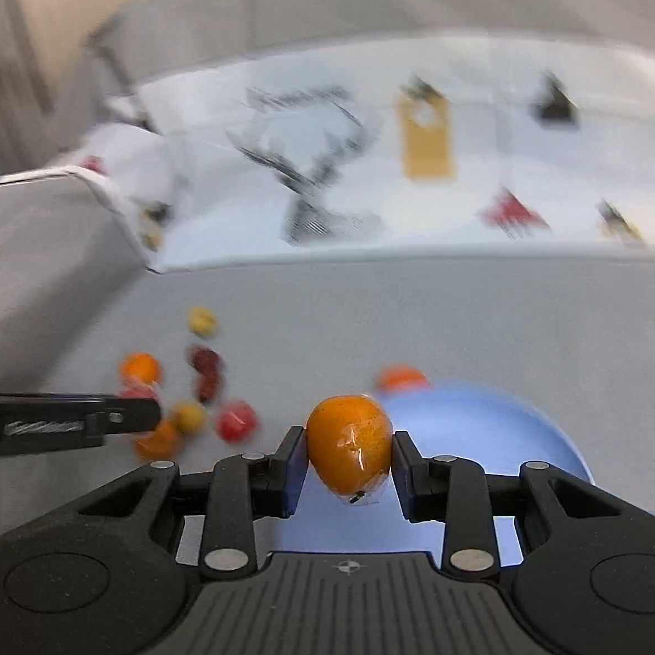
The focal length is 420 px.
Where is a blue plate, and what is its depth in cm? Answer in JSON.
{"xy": [485, 426], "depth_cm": 27.4}
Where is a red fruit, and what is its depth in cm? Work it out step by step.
Pixel: (238, 421)
Opposite edges: (222, 408), (250, 436)
Apparent span = √((250 − 222)² + (436 − 408)²) = 40 px
True span ≈ 3.0 cm
Depth = focal length × true span / apparent span = 420 × 3.0 / 40 = 31.5 cm
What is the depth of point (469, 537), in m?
0.065
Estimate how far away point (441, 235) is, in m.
0.465
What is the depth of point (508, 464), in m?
0.262
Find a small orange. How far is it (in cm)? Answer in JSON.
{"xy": [349, 431], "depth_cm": 13.1}
